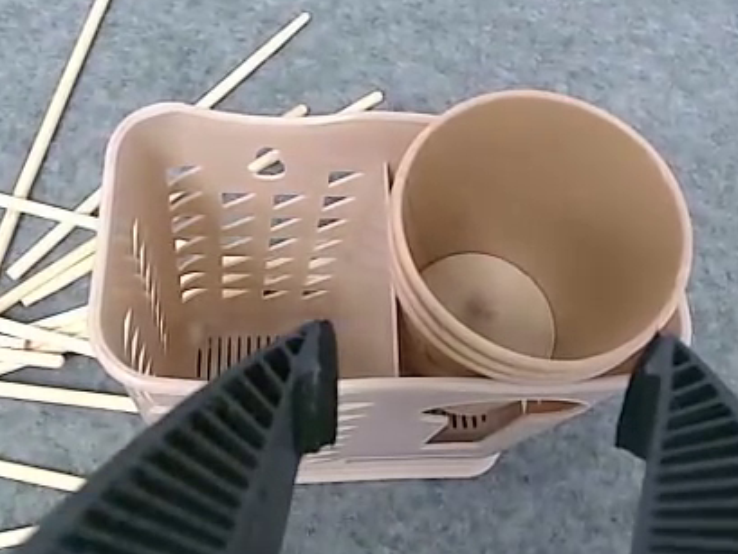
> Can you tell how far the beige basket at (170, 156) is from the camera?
Approximately 22.0 cm
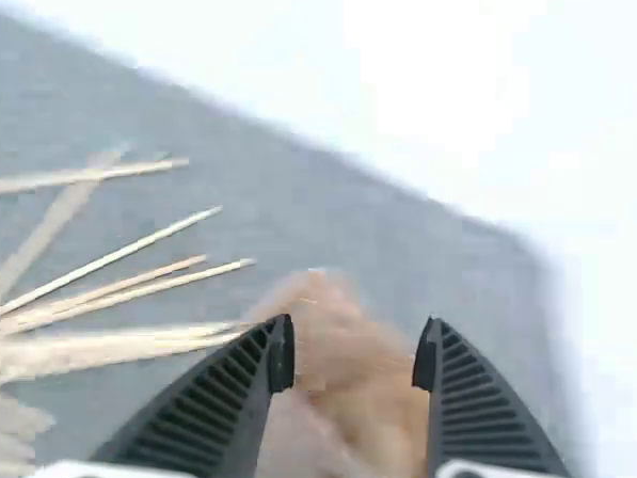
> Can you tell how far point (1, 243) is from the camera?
Approximately 35.1 cm
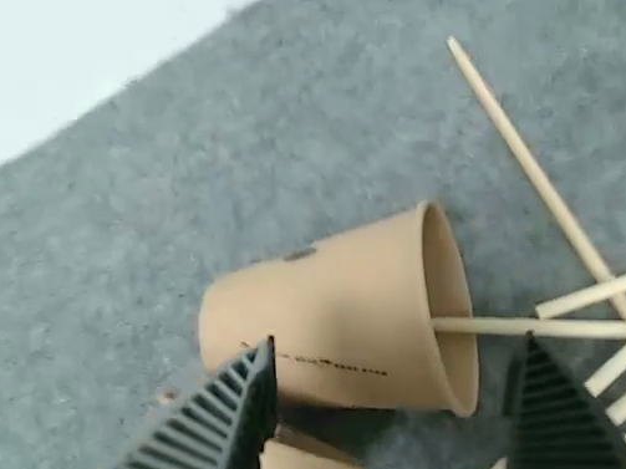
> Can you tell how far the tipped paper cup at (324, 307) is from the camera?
Approximately 17.4 cm
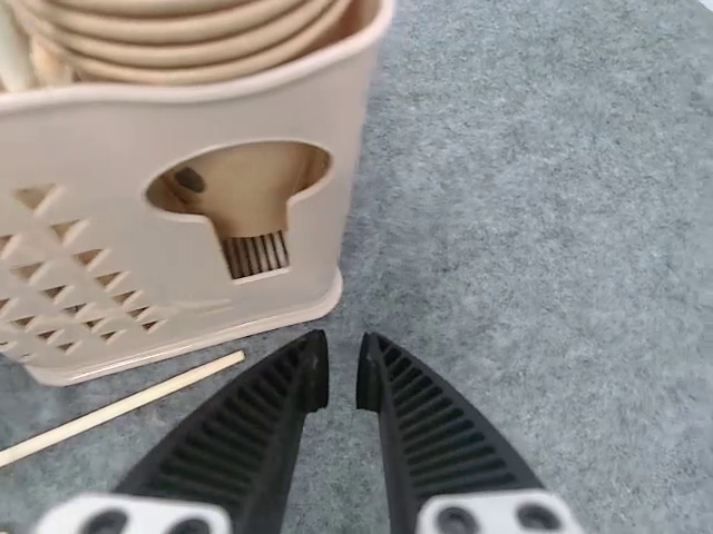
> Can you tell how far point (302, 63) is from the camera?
Approximately 10.6 cm
